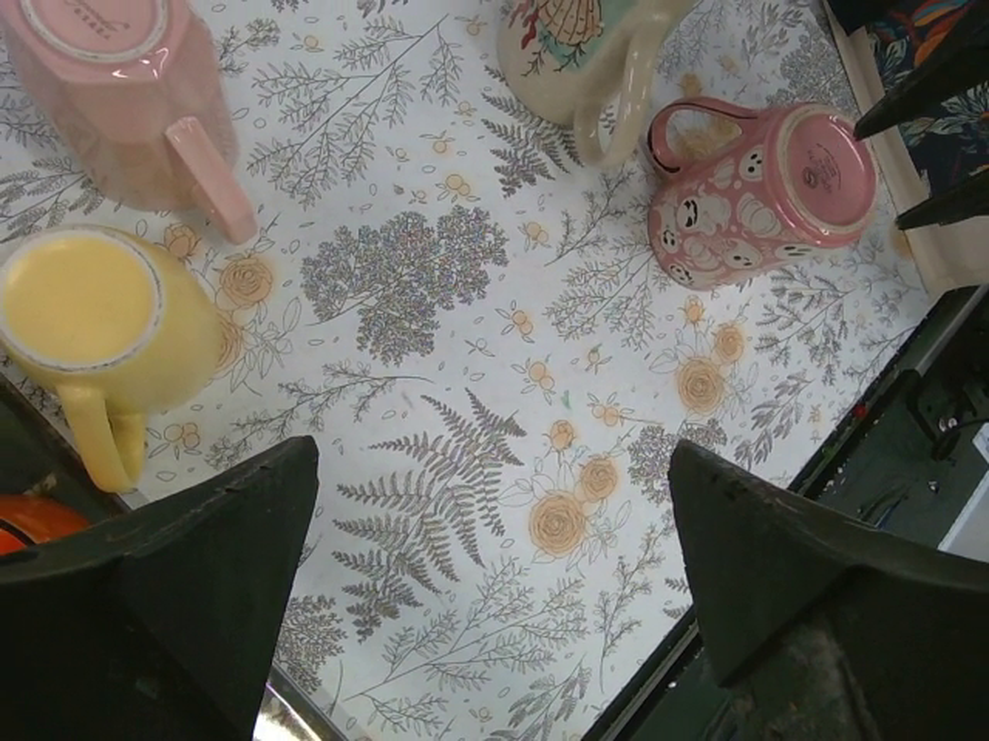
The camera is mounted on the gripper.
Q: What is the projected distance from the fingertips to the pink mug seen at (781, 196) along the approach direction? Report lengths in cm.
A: 20.3
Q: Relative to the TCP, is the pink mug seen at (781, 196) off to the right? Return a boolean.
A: True
